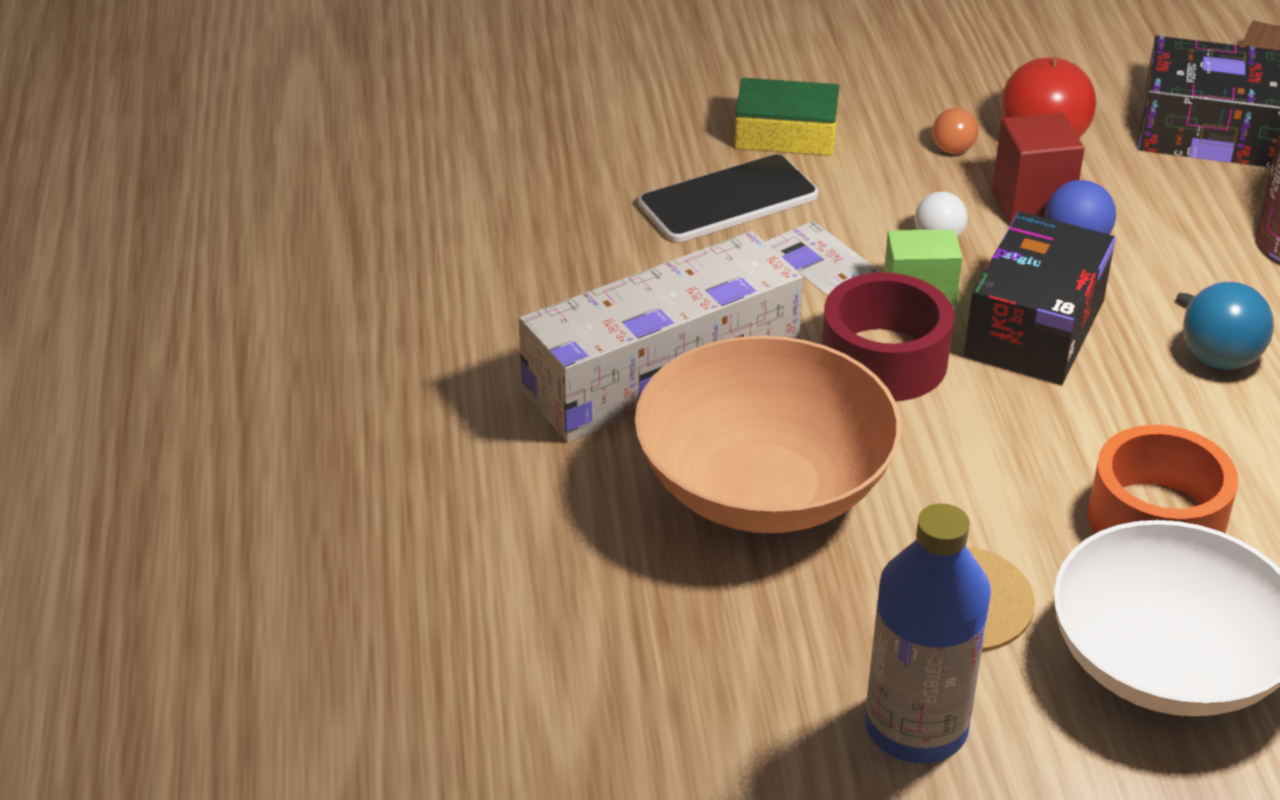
Let me know the depth of the ball located at (955, 130). Use feet.
Approximately 5.8 ft.
How much distance separates the camera from the box located at (1039, 297)? Use feet.
Roughly 5.1 ft from the viewpoint.
Of the two, the card located at (819, 256) and the spot at (963, 577), which is closest to the camera?
It looks like the spot at (963, 577) is nearer.
What depth does the camera see the spot at (1203, 577) at? Use feet.
The depth is 4.6 ft.
I want to know how far the spot at (1257, 578) is from the camera. Use feet.
Estimated at 4.5 ft.
